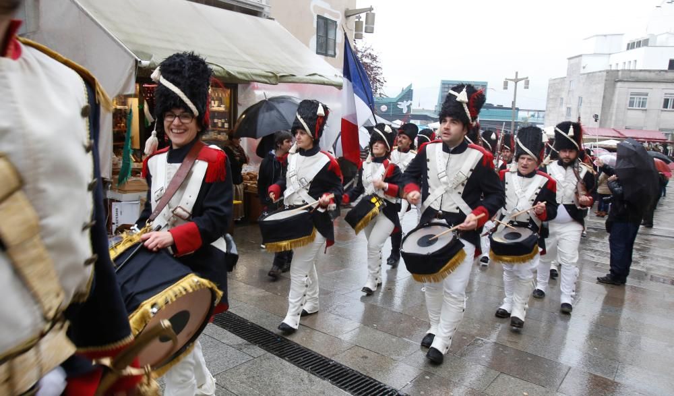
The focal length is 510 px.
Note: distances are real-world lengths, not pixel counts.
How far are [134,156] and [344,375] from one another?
6.99 m

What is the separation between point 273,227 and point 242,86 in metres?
6.89

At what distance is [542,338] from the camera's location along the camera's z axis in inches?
206

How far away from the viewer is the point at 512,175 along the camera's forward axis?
5973 millimetres

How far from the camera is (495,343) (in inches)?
198

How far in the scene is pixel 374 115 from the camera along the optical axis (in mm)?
6887

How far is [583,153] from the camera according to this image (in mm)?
6996

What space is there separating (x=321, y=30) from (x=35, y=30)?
902 cm

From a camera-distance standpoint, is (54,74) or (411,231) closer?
(54,74)

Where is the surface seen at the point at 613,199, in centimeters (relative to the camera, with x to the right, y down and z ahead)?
(399, 2, 734)

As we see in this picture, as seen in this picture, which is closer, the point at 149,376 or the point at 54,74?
the point at 54,74

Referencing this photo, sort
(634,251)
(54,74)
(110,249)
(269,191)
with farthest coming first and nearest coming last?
(634,251) → (269,191) → (110,249) → (54,74)

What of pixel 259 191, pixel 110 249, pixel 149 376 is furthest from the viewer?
pixel 259 191

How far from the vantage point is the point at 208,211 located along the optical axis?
10.1 ft

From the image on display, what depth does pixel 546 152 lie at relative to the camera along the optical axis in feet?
28.2

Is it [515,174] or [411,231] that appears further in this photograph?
[515,174]

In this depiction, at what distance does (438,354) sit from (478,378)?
38 centimetres

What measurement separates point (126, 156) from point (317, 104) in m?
3.47

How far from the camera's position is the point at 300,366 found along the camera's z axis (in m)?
4.31

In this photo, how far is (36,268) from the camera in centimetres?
111

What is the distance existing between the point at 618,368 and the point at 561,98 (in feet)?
188

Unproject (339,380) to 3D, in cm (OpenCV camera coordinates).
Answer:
(2, 147, 412)

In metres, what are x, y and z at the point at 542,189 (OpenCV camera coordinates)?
(2.28, -0.09, 5.63)
